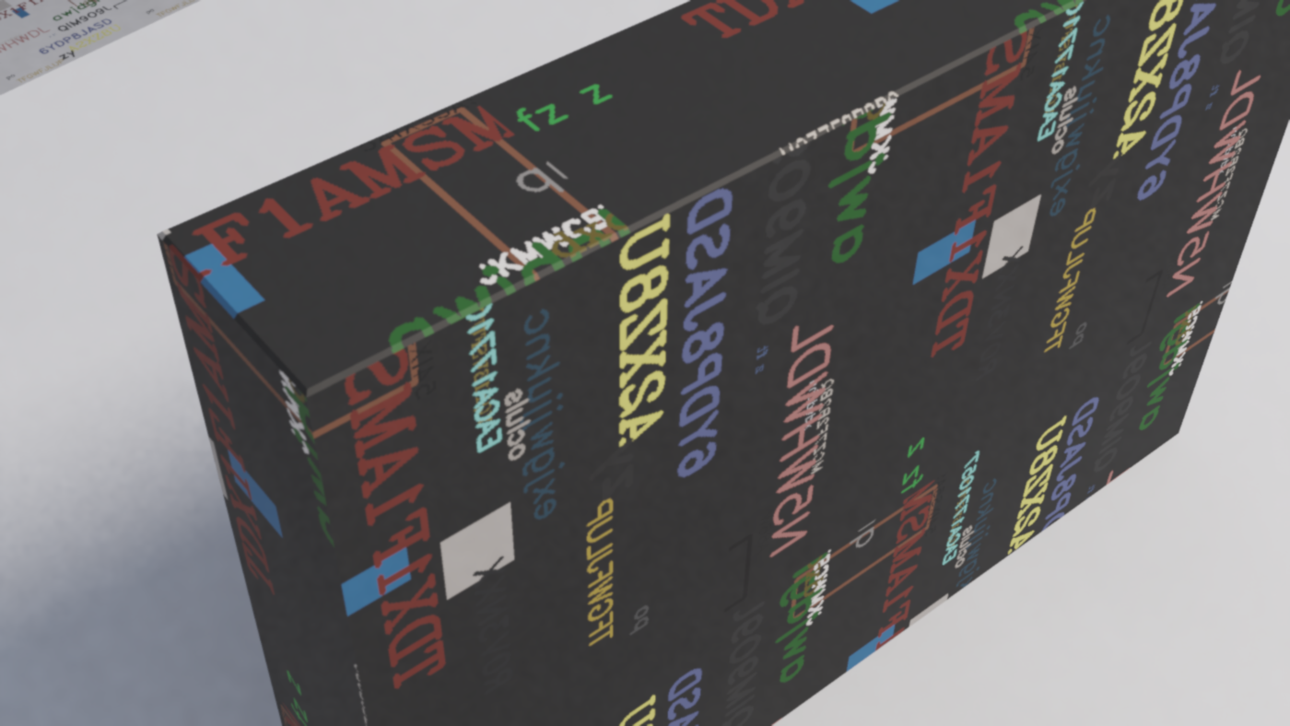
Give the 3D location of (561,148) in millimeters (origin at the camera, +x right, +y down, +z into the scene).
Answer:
(-15, -38, 292)

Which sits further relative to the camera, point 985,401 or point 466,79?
point 466,79

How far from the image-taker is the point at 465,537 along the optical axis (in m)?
0.30

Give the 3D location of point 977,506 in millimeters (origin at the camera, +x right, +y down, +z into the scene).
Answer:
(89, 38, 443)

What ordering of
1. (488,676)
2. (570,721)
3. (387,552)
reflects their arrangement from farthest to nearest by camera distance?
(570,721) → (488,676) → (387,552)

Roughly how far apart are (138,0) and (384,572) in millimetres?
2262

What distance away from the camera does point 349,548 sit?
0.907ft

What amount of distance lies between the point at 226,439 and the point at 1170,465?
31.6 centimetres

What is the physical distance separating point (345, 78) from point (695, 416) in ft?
1.21

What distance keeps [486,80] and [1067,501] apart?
289 mm

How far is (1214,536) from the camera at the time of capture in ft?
1.60

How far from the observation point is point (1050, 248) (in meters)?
0.38

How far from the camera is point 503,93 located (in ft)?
0.99

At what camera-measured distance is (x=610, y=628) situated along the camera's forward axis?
0.35 m

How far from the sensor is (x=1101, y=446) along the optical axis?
18.82 inches

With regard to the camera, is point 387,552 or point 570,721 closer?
point 387,552

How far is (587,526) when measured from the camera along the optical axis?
321mm

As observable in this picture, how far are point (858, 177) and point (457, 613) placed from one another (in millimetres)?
112

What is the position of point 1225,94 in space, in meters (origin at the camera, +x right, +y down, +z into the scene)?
(0.139, -0.065, 0.397)

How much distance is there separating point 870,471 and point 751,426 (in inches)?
2.32

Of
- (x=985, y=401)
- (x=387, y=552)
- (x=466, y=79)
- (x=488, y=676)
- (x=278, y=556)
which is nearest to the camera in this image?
(x=387, y=552)

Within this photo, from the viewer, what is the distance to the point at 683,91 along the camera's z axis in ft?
1.00

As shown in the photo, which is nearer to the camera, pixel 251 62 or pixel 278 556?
pixel 278 556
